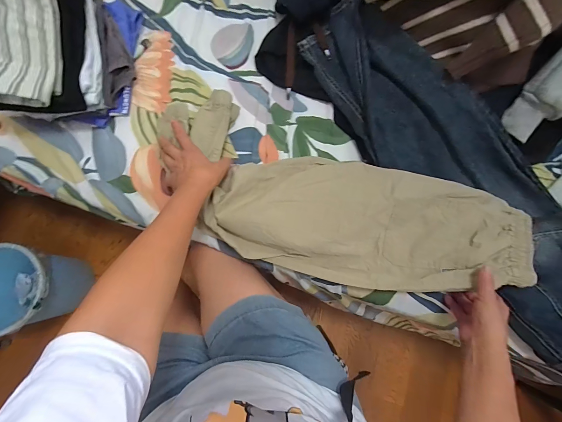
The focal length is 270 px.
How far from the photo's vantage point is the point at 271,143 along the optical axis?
540 mm

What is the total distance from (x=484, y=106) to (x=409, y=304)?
384 mm

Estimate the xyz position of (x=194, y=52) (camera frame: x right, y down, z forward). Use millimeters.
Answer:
(-184, -338, 571)

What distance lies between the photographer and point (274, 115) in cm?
55.1

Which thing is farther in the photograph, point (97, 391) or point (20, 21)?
point (20, 21)

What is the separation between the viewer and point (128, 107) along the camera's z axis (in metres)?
0.538

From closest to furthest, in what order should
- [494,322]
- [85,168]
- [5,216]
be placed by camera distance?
[494,322] → [85,168] → [5,216]

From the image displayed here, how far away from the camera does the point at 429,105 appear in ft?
1.580

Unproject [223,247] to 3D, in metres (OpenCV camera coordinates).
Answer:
(-0.114, 0.072, 0.528)

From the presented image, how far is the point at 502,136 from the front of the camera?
0.480m

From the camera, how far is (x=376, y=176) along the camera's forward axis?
19.08 inches

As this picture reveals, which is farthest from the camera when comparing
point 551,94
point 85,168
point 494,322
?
point 85,168

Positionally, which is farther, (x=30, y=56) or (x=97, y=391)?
(x=30, y=56)

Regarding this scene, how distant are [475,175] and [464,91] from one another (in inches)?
6.00

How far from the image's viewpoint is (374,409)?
2.934ft

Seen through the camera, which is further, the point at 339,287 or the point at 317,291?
the point at 317,291

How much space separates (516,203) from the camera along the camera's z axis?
20.45 inches

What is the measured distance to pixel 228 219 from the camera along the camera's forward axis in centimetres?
46.5

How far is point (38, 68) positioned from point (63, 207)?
696 millimetres

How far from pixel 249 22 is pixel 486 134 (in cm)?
53.4

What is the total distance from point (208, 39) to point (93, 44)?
21.7 centimetres

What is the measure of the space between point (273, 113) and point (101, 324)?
1.506 ft

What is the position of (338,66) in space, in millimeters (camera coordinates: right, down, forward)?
(120, -303, 560)
